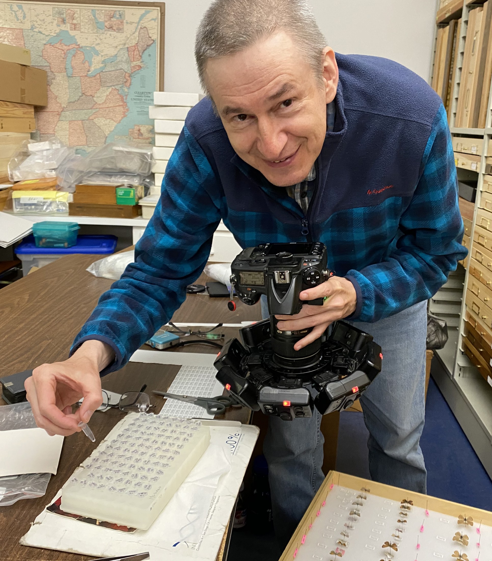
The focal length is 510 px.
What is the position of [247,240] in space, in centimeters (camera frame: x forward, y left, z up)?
(116, 0, 9)

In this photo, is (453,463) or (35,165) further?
(35,165)

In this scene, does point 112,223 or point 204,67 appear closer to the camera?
point 204,67

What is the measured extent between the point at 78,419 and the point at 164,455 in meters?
0.14

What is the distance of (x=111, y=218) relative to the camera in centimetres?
276

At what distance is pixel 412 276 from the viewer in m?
1.06

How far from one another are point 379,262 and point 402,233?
4.0 inches

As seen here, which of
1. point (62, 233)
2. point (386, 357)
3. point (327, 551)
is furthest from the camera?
point (62, 233)

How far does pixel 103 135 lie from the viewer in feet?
10.0

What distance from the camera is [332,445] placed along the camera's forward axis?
68.8 inches

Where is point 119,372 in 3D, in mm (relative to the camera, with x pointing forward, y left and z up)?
(1146, 283, -205)

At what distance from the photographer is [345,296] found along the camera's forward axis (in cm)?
91

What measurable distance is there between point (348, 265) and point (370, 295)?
200 mm

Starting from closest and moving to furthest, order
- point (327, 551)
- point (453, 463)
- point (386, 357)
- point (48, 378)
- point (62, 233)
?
point (48, 378), point (327, 551), point (386, 357), point (453, 463), point (62, 233)

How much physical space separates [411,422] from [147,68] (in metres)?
2.50

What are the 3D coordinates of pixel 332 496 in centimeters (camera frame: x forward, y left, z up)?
(104, -18, -44)

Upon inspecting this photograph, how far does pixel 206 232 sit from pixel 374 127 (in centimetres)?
41

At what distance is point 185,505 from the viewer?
743 millimetres

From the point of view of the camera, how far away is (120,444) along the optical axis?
33.2 inches

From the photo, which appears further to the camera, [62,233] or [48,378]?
[62,233]

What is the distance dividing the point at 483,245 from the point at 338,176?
4.30 feet

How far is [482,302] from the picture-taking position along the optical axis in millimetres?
2072

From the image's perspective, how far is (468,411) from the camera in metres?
2.21
